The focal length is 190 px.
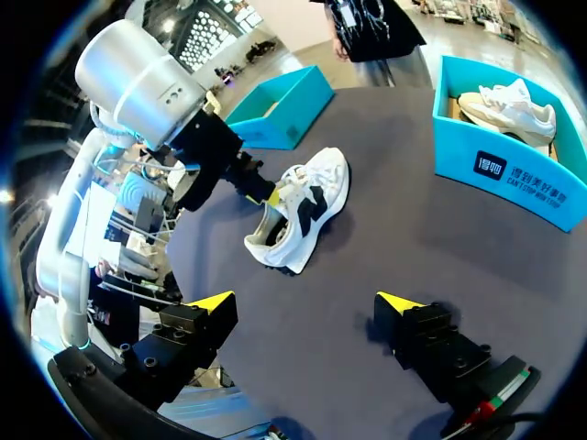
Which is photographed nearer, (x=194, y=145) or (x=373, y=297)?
(x=194, y=145)

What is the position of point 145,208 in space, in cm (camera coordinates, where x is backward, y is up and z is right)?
(-212.6, 25.3, -239.9)

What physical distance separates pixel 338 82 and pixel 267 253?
9.067ft

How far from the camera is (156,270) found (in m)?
3.005

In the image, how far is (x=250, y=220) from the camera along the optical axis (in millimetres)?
530

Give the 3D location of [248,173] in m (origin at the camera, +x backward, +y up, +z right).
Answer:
(-0.231, 0.066, -0.074)

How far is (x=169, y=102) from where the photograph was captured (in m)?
0.125

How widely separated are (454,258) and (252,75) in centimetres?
663.1

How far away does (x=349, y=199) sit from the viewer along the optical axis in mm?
392

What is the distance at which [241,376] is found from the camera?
0.345m

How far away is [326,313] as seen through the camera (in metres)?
0.323

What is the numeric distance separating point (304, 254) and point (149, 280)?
3.950m

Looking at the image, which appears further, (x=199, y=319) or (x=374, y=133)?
(x=374, y=133)

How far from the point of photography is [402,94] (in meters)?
0.431

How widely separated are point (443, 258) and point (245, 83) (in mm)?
6266

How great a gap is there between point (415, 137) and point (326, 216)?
0.925 ft

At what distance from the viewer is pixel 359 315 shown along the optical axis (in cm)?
29.2

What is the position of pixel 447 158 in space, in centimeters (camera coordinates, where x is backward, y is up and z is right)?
(-25.2, 11.6, 24.1)

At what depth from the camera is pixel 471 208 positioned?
250 millimetres

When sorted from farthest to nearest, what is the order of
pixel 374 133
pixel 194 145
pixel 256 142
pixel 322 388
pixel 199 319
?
pixel 256 142 → pixel 374 133 → pixel 322 388 → pixel 194 145 → pixel 199 319

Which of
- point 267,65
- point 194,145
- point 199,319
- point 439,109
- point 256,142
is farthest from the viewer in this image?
point 267,65

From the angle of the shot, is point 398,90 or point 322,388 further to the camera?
point 398,90

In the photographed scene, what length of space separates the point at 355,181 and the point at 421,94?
0.370 m
